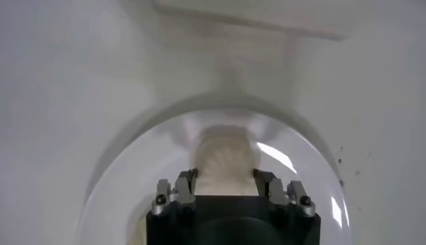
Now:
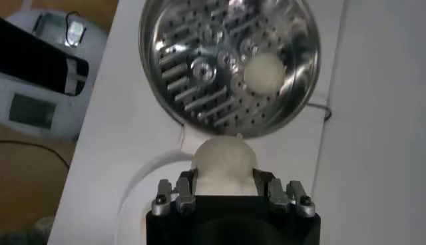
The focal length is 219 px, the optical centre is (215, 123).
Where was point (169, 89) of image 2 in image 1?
out of view
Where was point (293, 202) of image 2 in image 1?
on the gripper
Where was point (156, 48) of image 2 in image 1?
out of view
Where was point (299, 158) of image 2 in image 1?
[404, 77]
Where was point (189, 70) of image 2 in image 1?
out of view
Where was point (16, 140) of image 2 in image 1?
out of view
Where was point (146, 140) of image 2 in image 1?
[108, 88]
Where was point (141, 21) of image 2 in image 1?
out of view
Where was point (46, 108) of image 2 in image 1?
out of view
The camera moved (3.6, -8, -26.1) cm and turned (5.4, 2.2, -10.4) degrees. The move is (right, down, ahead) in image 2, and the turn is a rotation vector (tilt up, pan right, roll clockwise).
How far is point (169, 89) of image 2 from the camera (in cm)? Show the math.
Same point in image 1: out of view, so can't triangulate
Estimated depth ≈ 38.4 cm
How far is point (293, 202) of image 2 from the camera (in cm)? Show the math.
Same point in image 1: it moves with the camera, so can't triangulate
Estimated depth ≈ 16.1 cm
